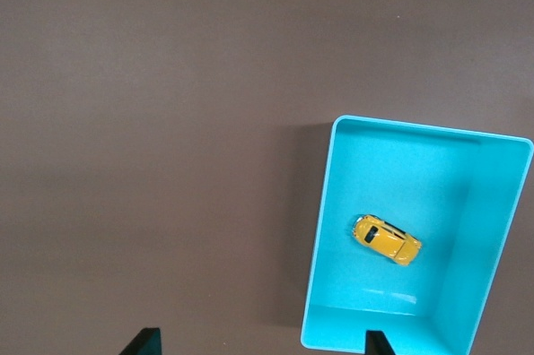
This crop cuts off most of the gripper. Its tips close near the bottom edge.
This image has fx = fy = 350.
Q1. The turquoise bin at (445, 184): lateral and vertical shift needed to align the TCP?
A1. right by 9.9 in, up by 2.4 in

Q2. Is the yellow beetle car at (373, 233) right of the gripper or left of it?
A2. right

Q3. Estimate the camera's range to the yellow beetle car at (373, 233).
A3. ~20.1 in

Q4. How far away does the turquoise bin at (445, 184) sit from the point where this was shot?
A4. ~20.6 in

